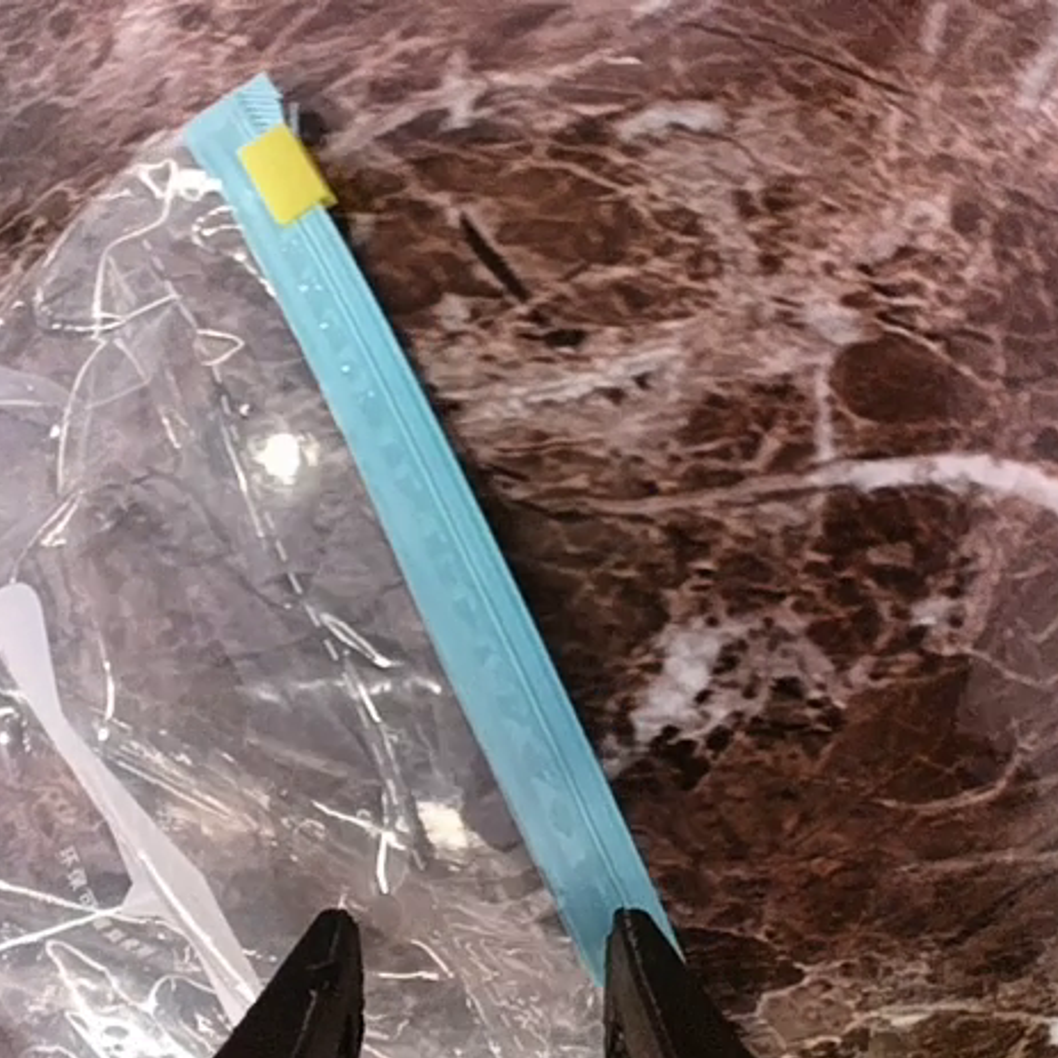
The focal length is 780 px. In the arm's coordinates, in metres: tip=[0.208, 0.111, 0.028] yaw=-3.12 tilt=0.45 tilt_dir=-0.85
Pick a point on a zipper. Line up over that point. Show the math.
Zipper: at (485, 634)
Going straight down, the gripper lands at: (520, 882)
Offset right in the image ≈ -0.005 m
Offset up in the image ≈ 0.039 m
Image right, in the arm's axes = (cos(yaw), sin(yaw)) = (cos(-3.12), sin(-3.12)) = (-1.000, -0.022)
Image up, in the arm's axes = (-sin(yaw), cos(yaw)) = (0.022, -1.000)
Move = offset right × image right + offset up × image up = -0.005 × (-1.000, -0.022) + 0.039 × (0.022, -1.000) = (0.006, -0.039) m
Target = tip + move = (0.208, 0.111) + (0.006, -0.039) = (0.214, 0.072) m
Distance to move = √(0.006² + (-0.039)²) = 0.039 m
Lined up already (within 0.02 m)? 0.039 ≥ 0.02, so no
